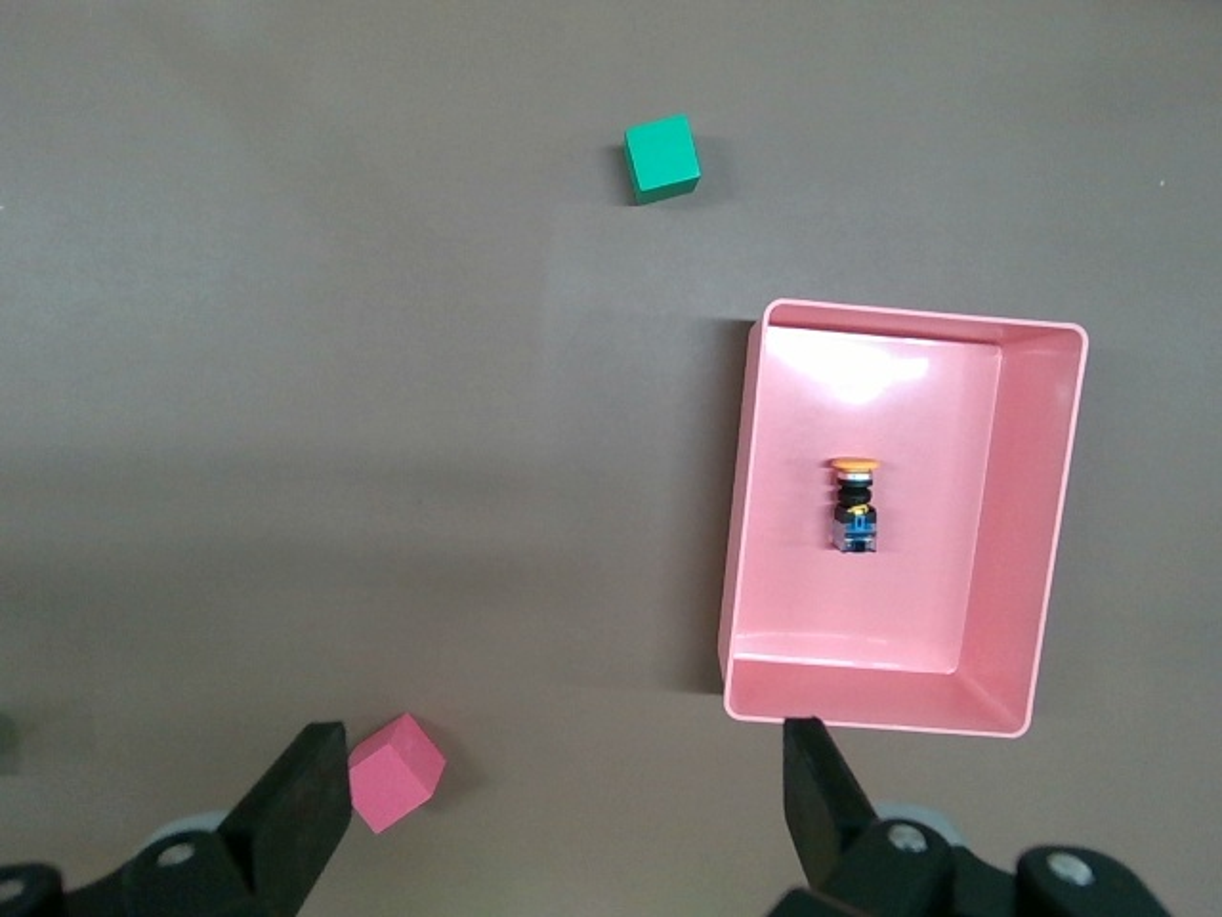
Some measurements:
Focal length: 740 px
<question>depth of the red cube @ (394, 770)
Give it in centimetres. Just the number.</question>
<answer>61.8</answer>
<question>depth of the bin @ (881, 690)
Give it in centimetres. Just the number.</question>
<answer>63.9</answer>
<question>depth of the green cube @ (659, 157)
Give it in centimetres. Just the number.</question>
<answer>57.2</answer>
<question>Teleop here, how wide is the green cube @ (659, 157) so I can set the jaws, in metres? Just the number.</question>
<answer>0.055</answer>
